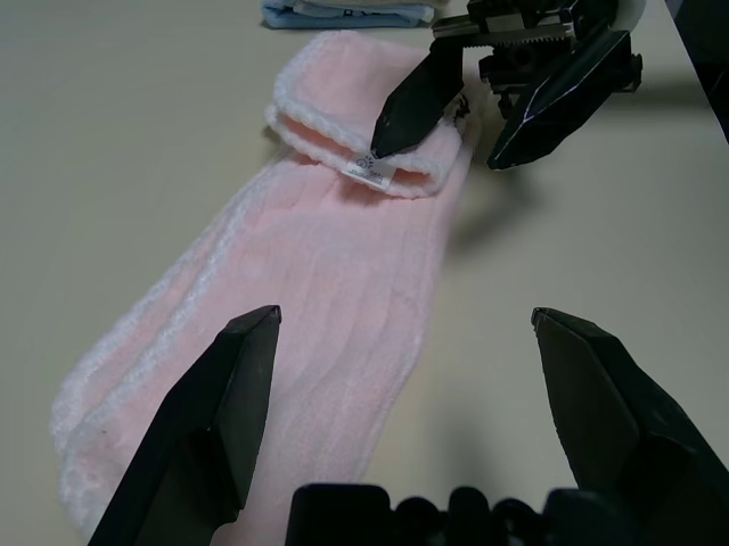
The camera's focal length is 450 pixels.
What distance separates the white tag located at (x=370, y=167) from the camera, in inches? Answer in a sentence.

From the viewpoint of this photo, the white tag located at (x=370, y=167) is 9.7 in away.

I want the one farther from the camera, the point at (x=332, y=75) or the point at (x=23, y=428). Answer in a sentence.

Comparing how far the point at (x=332, y=75) and the point at (x=23, y=428) are from the camera, the farther is the point at (x=332, y=75).

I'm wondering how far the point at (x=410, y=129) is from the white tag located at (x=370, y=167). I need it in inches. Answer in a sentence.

Taking depth into account, the white tag located at (x=370, y=167) and the point at (x=410, y=129) are 1.2 in apart.

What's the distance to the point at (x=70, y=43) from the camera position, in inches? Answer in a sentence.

From where the picture was taken, the point at (x=70, y=43) is about 17.7 in away.

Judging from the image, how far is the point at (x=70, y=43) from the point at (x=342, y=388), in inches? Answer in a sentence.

The Euclidean distance from the point at (x=70, y=43) to the point at (x=342, y=388) measures 19.1 in.

